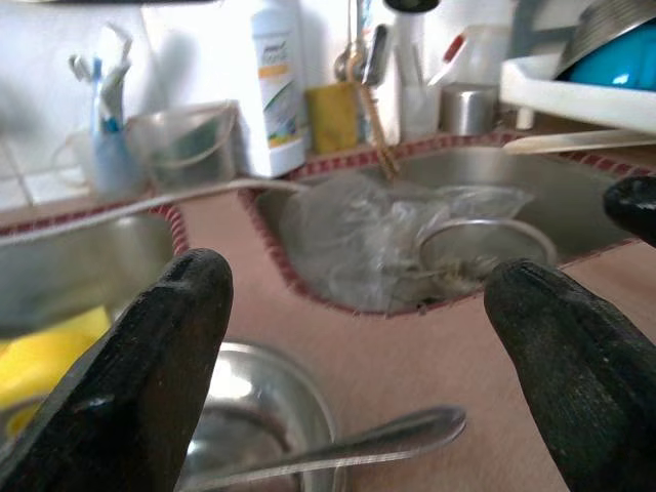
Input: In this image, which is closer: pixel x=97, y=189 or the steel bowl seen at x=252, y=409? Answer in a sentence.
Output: Of pixel x=97, y=189 and the steel bowl seen at x=252, y=409, the shallower in depth is the steel bowl seen at x=252, y=409.
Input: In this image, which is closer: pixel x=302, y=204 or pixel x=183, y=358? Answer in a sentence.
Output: Of pixel x=302, y=204 and pixel x=183, y=358, the shallower in depth is pixel x=183, y=358.
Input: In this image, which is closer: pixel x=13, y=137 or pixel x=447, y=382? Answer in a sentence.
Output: Of pixel x=13, y=137 and pixel x=447, y=382, the shallower in depth is pixel x=447, y=382.
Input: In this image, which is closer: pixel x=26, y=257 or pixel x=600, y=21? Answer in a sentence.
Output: Of pixel x=26, y=257 and pixel x=600, y=21, the shallower in depth is pixel x=26, y=257.
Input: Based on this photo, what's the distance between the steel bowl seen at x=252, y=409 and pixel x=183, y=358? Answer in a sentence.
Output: The actual distance between the steel bowl seen at x=252, y=409 and pixel x=183, y=358 is close to 14.8 centimetres.
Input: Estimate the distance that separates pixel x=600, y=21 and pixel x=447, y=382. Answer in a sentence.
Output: The segment joining pixel x=600, y=21 and pixel x=447, y=382 has a length of 57.8 centimetres.
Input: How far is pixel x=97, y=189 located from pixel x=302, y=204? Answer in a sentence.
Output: The distance of pixel x=97, y=189 from pixel x=302, y=204 is about 24.2 centimetres.
